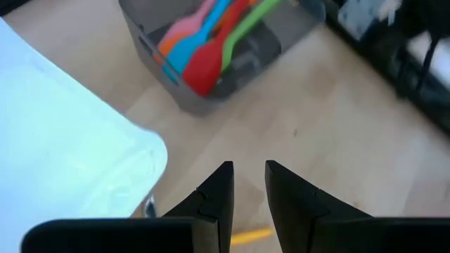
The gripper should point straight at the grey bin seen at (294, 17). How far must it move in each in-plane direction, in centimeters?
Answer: Right by 7.5cm, then up by 9.0cm.
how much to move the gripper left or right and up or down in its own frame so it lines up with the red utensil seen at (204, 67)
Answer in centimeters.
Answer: Left by 3.6cm, then up by 3.3cm.
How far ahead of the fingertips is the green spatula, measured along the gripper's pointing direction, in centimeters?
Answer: 18.6cm.
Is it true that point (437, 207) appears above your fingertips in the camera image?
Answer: No.
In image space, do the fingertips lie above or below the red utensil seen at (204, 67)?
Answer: Below.
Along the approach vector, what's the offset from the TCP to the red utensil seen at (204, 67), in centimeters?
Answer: 16.7cm.
